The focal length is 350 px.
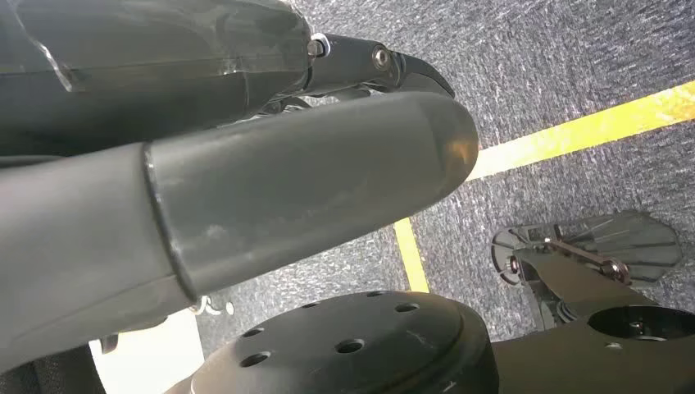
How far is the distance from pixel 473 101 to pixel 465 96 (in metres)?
0.017

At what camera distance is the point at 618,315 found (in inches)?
8.06

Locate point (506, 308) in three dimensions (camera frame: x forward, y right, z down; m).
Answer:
(0.620, 0.279, 0.201)

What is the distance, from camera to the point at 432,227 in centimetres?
69.5

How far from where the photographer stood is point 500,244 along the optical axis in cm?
60.6

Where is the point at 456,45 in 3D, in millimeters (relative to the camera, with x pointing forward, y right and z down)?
(621, 192, -262)

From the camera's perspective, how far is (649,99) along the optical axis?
0.464 m

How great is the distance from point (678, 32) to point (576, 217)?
0.264 meters

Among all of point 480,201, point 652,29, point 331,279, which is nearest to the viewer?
point 652,29

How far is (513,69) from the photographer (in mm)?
568

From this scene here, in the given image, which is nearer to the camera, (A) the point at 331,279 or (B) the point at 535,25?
(B) the point at 535,25

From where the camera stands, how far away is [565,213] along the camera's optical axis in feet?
1.777

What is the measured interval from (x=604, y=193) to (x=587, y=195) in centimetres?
2.1

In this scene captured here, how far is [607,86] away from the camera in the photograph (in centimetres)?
49.2

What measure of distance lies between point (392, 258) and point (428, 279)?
3.68 inches

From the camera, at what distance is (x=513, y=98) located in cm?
57.3

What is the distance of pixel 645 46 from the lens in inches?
18.22

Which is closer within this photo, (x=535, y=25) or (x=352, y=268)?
(x=535, y=25)

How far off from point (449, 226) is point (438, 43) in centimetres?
34.1

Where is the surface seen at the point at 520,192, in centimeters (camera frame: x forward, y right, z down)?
(58.1, 28.4, -0.3)

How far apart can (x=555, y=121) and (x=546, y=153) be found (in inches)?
2.01

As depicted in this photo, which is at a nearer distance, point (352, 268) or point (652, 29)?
point (652, 29)

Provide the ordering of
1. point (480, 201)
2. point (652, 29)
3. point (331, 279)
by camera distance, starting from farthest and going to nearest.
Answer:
point (331, 279), point (480, 201), point (652, 29)
